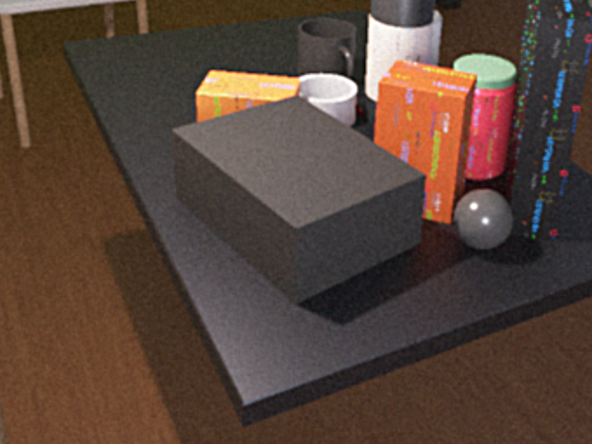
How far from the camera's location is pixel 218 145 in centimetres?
91.1

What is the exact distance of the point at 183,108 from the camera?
1.185m

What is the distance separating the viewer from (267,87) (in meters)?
1.068

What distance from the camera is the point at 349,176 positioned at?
2.811ft

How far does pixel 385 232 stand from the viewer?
86.5cm

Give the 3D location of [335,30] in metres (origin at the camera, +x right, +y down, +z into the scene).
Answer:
(0.058, -0.301, 1.257)

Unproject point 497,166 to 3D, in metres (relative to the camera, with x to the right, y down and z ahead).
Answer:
(0.256, -0.069, 1.014)

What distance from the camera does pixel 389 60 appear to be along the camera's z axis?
1.079 metres

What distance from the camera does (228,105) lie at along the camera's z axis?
3.462 ft

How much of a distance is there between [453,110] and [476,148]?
0.473 ft

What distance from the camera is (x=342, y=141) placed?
36.19 inches

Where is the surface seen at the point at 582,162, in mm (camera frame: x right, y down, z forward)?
(951, -189, 2588)

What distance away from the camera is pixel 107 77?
4.159 ft

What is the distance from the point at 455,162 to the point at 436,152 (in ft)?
0.081

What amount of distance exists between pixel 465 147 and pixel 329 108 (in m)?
0.242
